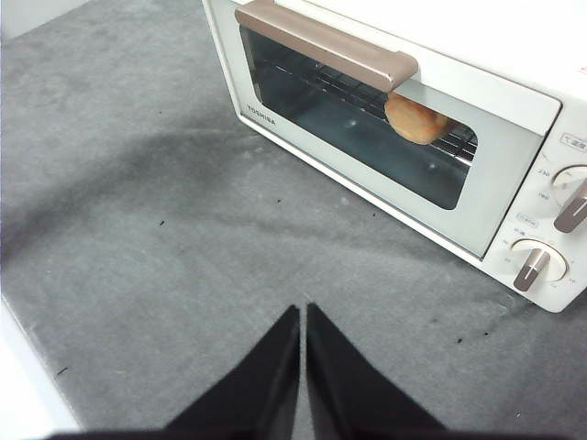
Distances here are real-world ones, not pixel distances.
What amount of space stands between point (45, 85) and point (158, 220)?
1.078 feet

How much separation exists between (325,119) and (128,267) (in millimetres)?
262

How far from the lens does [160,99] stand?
0.55 m

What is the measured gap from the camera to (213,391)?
0.08 m

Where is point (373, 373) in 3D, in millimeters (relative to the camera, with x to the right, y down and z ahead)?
(15, 31, 83)

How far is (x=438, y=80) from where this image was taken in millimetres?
247

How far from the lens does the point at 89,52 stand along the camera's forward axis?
632mm

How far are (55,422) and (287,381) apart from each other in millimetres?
332

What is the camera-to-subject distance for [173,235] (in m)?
0.42

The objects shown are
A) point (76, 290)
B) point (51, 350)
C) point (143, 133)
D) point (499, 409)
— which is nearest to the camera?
point (499, 409)

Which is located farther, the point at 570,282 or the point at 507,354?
the point at 507,354

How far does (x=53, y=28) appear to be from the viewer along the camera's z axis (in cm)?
68.3

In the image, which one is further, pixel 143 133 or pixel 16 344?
pixel 143 133

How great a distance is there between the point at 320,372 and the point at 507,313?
12.24 inches

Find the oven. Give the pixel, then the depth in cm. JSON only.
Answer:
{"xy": [394, 120], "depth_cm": 31.3}

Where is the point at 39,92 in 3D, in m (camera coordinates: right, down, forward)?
(-0.369, -0.179, 0.587)

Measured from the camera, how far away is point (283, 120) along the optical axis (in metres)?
0.42

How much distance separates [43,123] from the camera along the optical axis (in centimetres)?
54.5
